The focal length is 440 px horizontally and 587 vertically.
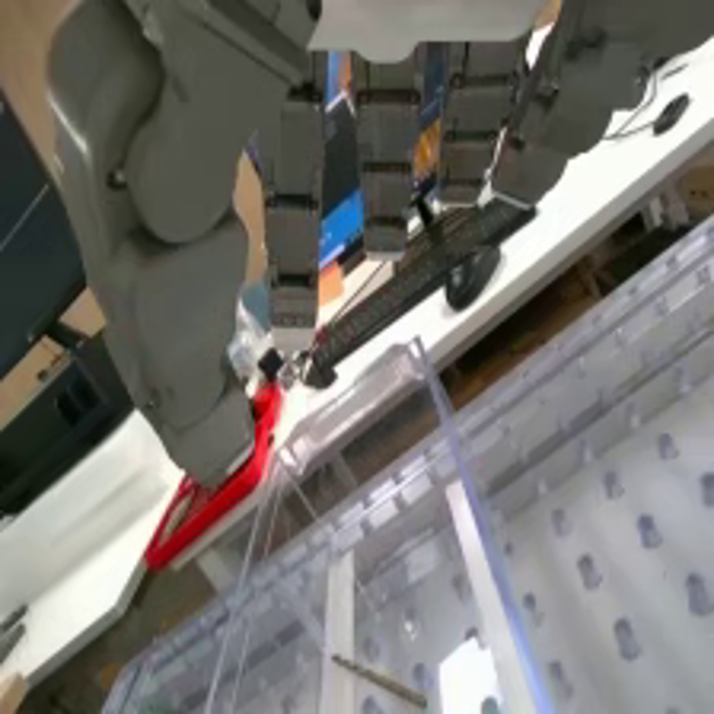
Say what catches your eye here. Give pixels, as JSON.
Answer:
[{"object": "container", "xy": [495, 559]}]

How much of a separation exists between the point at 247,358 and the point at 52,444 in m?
0.440

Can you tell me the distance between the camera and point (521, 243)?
0.625 m

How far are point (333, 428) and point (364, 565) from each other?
0.207 ft

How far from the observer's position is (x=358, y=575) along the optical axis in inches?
9.89

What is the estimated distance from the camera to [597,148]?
2.259ft

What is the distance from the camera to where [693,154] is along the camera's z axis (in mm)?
521

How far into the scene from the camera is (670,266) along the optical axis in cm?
26.3

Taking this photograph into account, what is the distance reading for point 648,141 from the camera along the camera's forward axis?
22.95 inches

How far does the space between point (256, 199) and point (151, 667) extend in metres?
2.477

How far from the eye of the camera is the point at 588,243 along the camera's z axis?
21.70 inches

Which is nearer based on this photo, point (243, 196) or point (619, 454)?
point (619, 454)

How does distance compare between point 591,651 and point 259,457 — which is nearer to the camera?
point 591,651

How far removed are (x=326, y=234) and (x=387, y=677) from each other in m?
0.830

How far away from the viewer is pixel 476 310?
1.853 ft

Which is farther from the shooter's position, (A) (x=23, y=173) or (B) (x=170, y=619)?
(A) (x=23, y=173)

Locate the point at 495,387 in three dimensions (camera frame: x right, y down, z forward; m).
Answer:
(0.091, 0.016, 0.298)

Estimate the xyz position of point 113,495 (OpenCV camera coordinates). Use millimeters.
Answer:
(-534, 227, 931)
